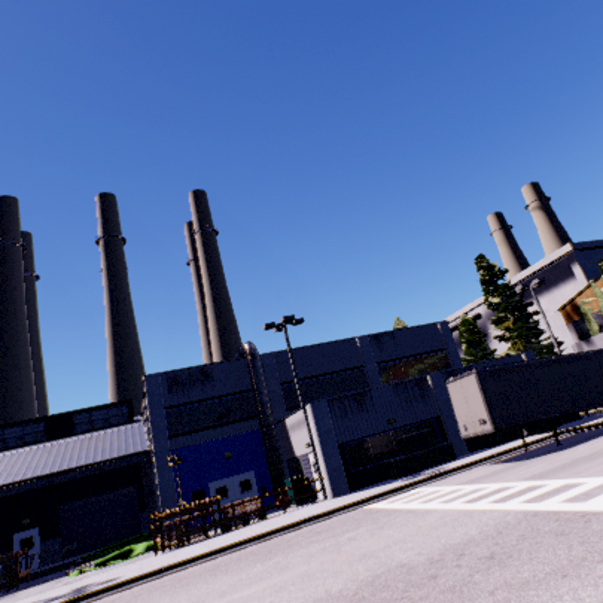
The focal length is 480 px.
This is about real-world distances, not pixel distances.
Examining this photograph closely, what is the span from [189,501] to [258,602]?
21.9 meters

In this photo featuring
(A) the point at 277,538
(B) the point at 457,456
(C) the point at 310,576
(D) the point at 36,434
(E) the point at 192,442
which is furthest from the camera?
(D) the point at 36,434

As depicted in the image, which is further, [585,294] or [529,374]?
[585,294]

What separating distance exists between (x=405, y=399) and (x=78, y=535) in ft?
81.7

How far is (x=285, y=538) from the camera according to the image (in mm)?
18739

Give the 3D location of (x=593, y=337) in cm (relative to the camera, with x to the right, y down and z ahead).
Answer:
(2044, 243, 3218)

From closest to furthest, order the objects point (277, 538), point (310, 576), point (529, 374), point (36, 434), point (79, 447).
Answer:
1. point (310, 576)
2. point (277, 538)
3. point (529, 374)
4. point (79, 447)
5. point (36, 434)

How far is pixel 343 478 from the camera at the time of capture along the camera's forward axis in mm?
25893

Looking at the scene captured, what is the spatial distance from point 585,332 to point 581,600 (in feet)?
104

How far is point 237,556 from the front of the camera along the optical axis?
17886mm

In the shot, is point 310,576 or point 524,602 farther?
point 310,576

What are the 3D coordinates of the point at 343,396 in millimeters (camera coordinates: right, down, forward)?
(2519, 5410, 27764)

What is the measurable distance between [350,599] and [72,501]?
107 ft

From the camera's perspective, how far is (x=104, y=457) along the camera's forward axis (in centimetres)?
3206

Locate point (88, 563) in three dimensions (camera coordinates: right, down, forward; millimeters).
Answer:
(-11503, 14225, 27856)

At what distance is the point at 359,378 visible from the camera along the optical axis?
123ft

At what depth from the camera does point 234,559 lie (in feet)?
57.2

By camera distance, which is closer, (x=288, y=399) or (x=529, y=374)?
(x=529, y=374)

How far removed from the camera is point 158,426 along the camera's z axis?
31.9m

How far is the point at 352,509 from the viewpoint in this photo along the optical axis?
817 inches

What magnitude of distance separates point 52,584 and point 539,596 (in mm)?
26304

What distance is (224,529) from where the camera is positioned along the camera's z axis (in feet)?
80.1

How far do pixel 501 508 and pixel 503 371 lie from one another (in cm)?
1078
